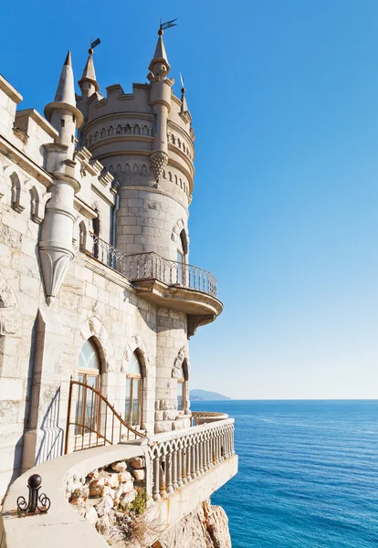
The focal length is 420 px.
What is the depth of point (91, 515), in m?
4.93
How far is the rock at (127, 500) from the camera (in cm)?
615.2
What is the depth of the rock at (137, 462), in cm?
671.5
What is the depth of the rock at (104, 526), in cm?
511.5
